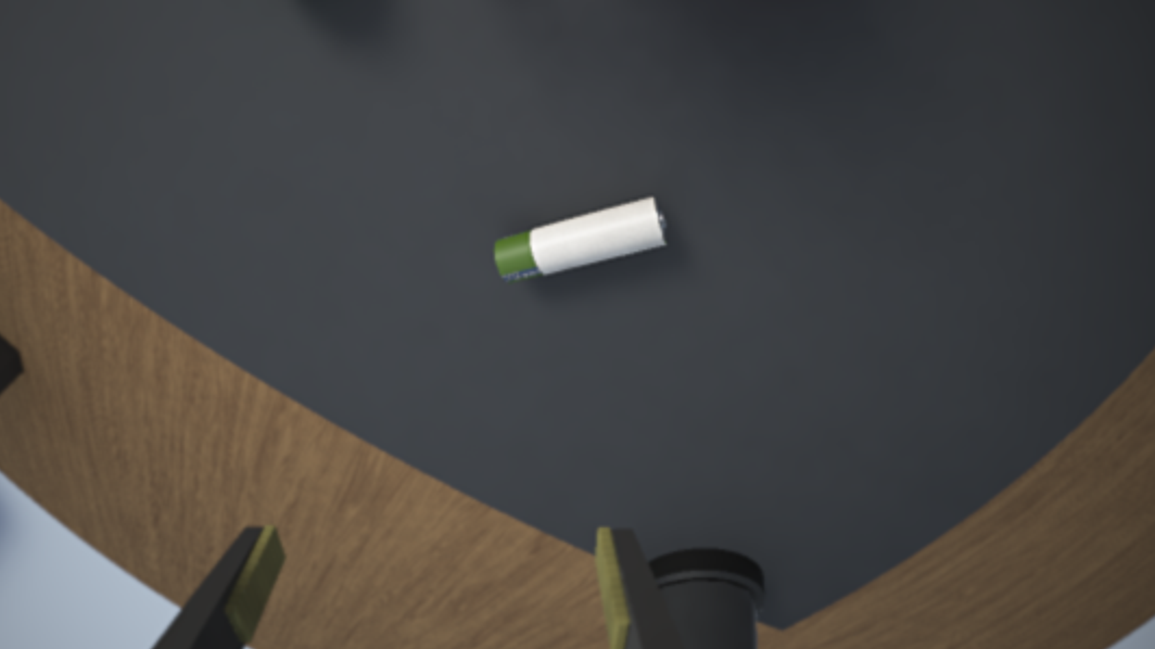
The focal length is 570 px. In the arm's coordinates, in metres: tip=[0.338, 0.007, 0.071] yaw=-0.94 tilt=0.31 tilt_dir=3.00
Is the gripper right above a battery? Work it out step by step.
Battery: pixel (580, 242)
Going straight down, the gripper lands at: (543, 249)
Offset right in the image ≈ 0.014 m
Offset up in the image ≈ 0.004 m
Image right, in the arm's axes = (cos(yaw), sin(yaw)) = (cos(-0.94), sin(-0.94)) = (0.590, -0.808)
Image up, in the arm's axes = (-sin(yaw), cos(yaw)) = (0.808, 0.590)
Move = offset right × image right + offset up × image up = 0.014 × (0.590, -0.808) + 0.004 × (0.808, 0.590) = (0.011, -0.009) m
New position = tip + move = (0.338, 0.007) + (0.011, -0.009) = (0.349, -0.002) m
Length of the move = √(0.011² + (-0.009)²) = 0.014 m
Lined up (within 0.02 m)? 0.014 < 0.02, so yes
